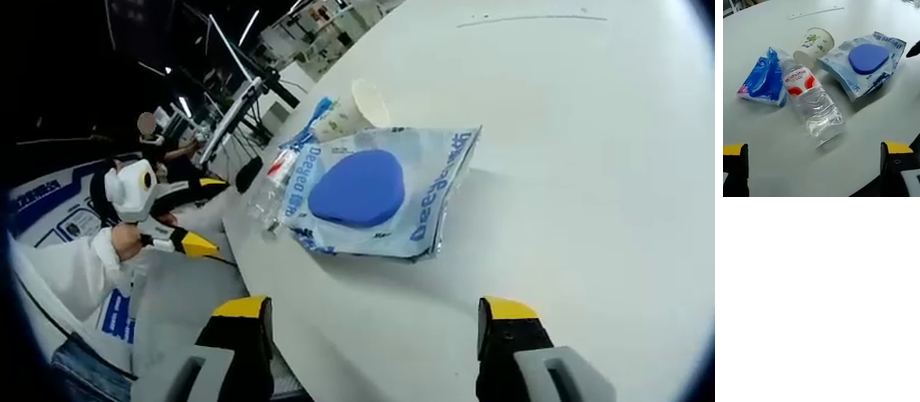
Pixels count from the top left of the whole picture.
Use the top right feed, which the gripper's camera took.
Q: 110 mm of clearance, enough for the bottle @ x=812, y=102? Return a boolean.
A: True
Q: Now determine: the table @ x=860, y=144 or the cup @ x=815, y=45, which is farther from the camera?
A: cup
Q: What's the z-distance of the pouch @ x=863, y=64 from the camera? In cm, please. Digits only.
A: 24.0
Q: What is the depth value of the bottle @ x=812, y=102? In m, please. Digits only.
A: 0.182
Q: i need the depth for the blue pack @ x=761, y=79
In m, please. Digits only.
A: 0.244
